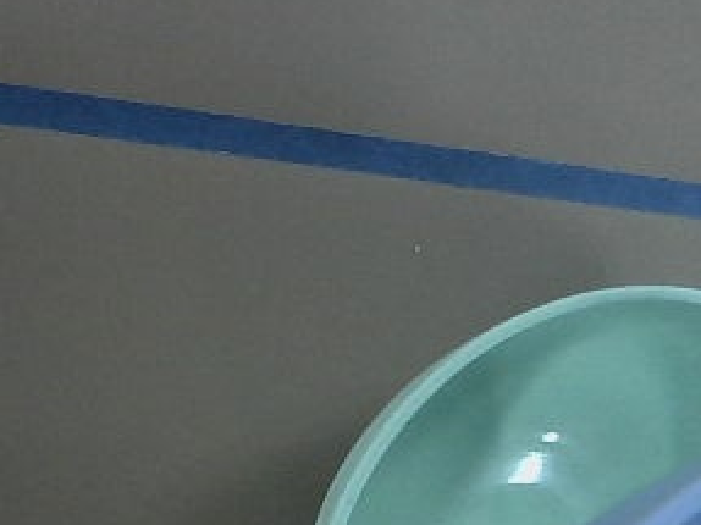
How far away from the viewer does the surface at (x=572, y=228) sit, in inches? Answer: 11.9 in
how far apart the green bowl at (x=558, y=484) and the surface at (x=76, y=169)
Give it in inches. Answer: 5.5 in
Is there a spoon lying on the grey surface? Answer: No, there is no spoon on the grey surface.
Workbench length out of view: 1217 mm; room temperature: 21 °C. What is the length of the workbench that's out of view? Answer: 1217 mm
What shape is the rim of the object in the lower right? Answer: The rim is curved, like part of a circle.
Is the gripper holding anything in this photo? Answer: No gripper can be clearly made out, so nothing can be seen being held.
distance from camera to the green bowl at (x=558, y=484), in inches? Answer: 10.8 in
